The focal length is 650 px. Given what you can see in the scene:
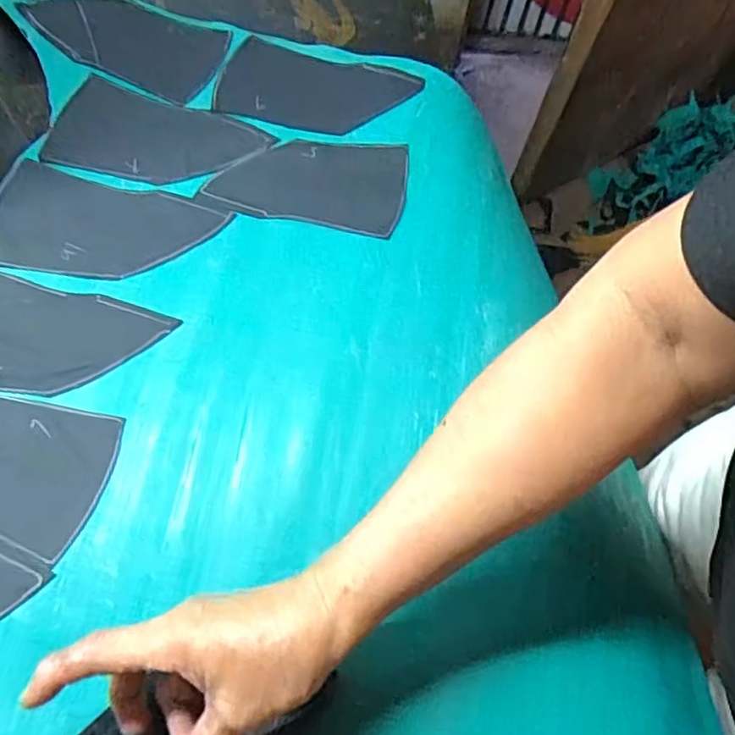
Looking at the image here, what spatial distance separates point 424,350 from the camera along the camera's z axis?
1.540 ft

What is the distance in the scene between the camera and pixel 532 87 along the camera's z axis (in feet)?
5.229

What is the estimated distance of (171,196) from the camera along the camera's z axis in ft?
1.710

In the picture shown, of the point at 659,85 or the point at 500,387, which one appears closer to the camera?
the point at 500,387

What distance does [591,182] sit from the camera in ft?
4.730

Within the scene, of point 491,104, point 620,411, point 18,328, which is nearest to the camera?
point 620,411

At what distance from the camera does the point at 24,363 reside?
44.8 centimetres

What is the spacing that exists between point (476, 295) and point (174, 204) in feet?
0.818

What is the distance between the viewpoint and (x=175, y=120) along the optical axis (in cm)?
56.1

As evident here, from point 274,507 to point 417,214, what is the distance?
0.830 ft

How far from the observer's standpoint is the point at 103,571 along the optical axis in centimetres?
39.0

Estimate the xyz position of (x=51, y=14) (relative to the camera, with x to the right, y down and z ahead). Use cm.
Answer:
(-28.1, -31.3, 57.5)

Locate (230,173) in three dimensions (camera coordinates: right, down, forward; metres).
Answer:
(-0.112, -0.159, 0.531)

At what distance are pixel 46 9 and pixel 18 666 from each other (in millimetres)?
535

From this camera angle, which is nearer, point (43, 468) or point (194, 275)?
point (43, 468)

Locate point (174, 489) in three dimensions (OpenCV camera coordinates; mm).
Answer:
(-124, 79, 418)

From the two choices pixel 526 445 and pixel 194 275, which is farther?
pixel 194 275

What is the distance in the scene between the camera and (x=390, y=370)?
0.463 metres

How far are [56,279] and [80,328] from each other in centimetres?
4.8

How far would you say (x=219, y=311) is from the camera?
47.8 cm

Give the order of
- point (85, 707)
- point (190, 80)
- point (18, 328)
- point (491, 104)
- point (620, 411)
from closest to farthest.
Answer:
point (620, 411)
point (85, 707)
point (18, 328)
point (190, 80)
point (491, 104)

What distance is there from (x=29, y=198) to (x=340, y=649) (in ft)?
1.375

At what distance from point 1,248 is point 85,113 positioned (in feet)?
0.497
